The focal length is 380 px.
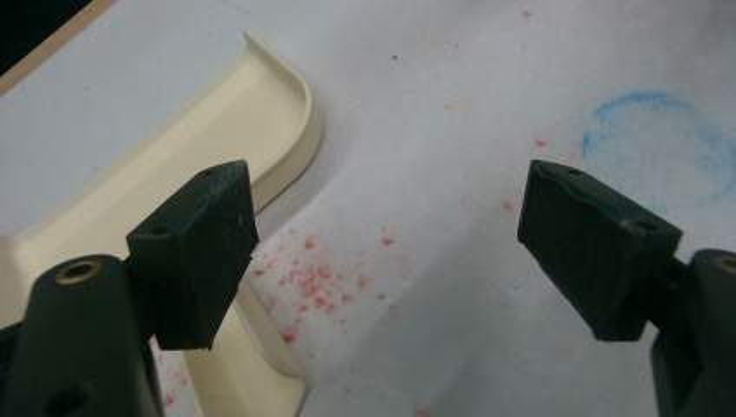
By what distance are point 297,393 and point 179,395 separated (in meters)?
0.050

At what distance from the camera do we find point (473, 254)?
0.132 m

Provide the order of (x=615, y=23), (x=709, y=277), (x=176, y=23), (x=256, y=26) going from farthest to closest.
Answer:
(x=176, y=23) → (x=256, y=26) → (x=615, y=23) → (x=709, y=277)

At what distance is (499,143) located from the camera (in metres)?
0.148

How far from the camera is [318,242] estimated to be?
0.153 meters

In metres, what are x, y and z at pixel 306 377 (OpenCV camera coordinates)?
(-0.021, 0.058, 0.129)

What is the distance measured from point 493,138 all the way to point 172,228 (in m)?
0.121

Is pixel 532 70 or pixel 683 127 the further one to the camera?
pixel 532 70

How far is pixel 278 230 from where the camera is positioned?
16.1cm

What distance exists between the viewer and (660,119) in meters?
0.133

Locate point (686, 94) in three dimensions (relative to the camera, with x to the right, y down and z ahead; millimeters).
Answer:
(114, -41, 134)

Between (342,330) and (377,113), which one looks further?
(377,113)

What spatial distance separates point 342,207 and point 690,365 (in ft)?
0.386

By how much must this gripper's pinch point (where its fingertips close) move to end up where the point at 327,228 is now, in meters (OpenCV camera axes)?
(-0.021, 0.013, 0.047)

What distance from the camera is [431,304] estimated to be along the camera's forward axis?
0.423ft

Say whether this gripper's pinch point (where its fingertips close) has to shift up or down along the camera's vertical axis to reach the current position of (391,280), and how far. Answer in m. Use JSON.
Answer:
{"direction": "down", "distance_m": 0.031}

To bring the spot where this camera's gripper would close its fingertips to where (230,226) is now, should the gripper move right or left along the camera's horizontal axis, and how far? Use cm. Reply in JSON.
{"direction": "left", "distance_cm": 3.9}

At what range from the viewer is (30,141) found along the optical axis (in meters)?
0.257

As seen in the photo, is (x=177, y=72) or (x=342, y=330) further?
(x=177, y=72)

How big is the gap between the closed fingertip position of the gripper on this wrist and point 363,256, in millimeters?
44

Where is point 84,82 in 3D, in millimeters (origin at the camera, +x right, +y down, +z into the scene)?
(-207, -92, 272)

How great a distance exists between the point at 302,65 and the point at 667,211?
0.578 ft

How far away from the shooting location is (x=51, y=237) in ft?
0.662

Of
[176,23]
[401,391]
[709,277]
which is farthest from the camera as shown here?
[176,23]

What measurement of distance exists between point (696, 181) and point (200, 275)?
0.488 ft

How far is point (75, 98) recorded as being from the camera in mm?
265
